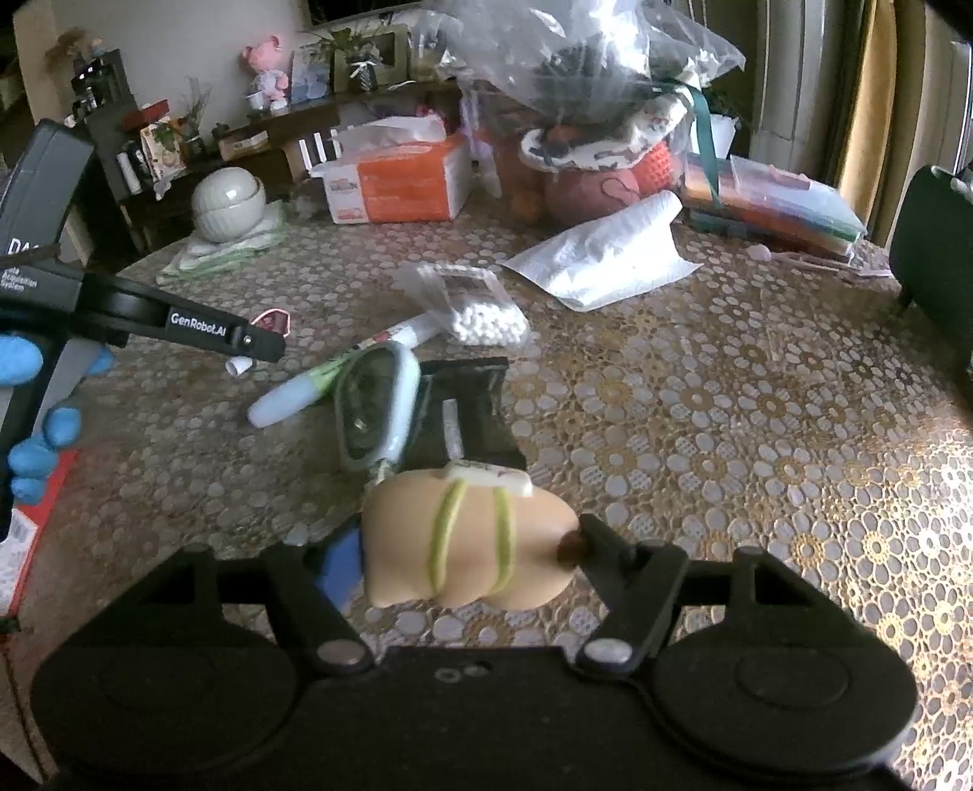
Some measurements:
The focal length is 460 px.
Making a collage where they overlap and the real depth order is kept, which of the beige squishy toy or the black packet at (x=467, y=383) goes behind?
the black packet
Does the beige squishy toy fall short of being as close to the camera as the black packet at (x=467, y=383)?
no
